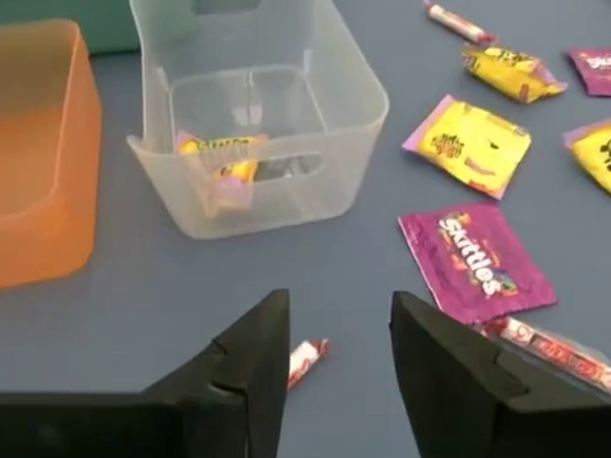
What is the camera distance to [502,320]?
23.8 cm

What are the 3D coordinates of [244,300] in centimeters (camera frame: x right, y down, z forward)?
(-3.6, 4.2, 25.0)

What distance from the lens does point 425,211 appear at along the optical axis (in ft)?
0.958

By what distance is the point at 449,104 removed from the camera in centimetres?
34.8

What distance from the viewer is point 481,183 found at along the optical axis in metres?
0.301

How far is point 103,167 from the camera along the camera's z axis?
1.026 feet

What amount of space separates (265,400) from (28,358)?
21.7cm

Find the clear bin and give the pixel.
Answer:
(275, 191)

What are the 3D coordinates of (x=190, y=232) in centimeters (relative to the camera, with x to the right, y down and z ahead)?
(-7.3, 0.2, 26.9)

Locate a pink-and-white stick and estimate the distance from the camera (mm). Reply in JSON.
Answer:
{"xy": [303, 359], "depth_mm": 219}

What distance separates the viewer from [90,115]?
0.300 meters

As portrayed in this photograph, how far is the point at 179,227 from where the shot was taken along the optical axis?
0.272m

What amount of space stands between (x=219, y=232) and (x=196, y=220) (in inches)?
0.75

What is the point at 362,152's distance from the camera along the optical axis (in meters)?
0.236

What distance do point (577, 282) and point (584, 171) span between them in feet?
0.336

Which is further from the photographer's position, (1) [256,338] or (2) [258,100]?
(2) [258,100]

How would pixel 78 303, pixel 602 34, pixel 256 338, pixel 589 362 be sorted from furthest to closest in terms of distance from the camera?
1. pixel 602 34
2. pixel 78 303
3. pixel 589 362
4. pixel 256 338

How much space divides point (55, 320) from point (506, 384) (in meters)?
0.250

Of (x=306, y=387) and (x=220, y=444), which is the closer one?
(x=220, y=444)
